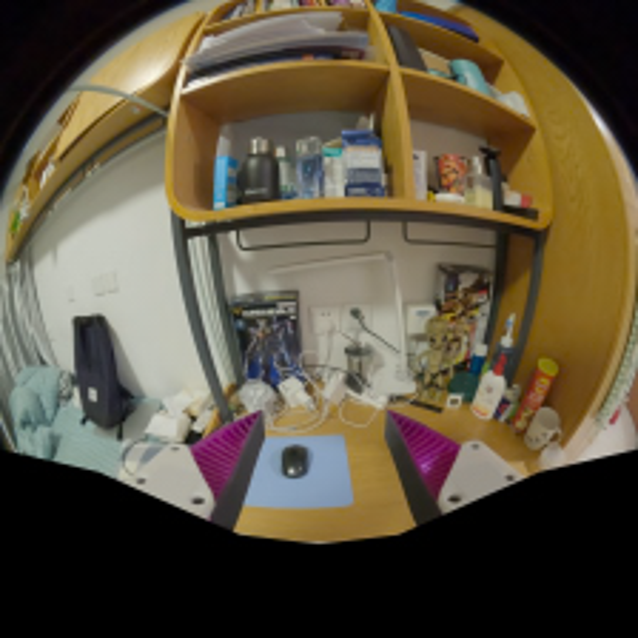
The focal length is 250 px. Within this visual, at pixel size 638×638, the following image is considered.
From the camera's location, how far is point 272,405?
669 mm

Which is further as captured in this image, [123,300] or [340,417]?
[123,300]

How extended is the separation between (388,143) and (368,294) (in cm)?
43.9

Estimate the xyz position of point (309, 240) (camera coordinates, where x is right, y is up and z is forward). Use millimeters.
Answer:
(-29, 215, 669)

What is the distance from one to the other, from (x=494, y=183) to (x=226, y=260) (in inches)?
28.64

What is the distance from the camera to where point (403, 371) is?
74.1cm

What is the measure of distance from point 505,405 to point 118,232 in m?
1.397

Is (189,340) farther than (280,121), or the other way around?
(189,340)

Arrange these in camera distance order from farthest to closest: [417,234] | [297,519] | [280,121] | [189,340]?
[189,340] > [417,234] > [280,121] > [297,519]

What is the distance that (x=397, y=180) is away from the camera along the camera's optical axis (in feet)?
1.261

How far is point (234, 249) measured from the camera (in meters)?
0.677

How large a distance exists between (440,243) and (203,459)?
621 mm

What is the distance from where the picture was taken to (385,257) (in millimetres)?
611

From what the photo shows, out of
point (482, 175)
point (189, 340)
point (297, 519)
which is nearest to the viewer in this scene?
point (482, 175)

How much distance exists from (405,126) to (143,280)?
2.898 ft

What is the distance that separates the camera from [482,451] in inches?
3.28

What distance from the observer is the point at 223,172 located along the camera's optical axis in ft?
1.276

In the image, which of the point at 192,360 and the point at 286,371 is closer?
the point at 286,371

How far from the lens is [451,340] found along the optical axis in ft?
2.343

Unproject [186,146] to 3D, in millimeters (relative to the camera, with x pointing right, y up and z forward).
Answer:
(-263, 339, 347)

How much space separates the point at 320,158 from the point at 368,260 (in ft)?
1.182

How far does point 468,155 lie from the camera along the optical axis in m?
0.530

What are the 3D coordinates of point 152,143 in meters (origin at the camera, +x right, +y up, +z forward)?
(-0.552, 0.575, 0.507)
